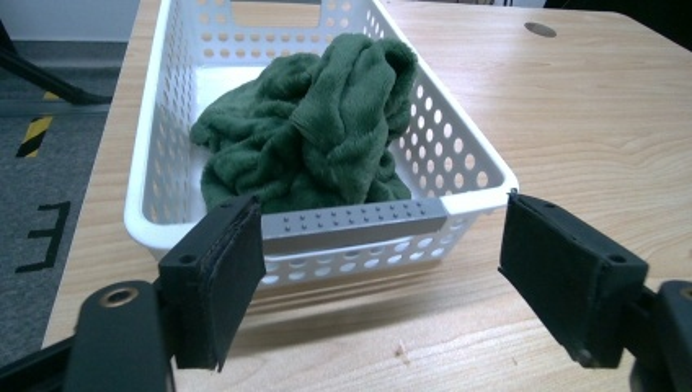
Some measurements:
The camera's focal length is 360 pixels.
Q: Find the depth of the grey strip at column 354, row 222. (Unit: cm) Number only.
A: 14.3
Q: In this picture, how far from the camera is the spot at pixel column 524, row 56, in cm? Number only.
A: 45.8
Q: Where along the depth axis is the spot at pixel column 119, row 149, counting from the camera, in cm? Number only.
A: 25.3
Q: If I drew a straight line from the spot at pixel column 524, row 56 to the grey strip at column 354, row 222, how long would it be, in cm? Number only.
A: 43.4
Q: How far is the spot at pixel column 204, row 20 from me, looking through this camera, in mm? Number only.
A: 303
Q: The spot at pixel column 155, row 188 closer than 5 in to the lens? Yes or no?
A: No.
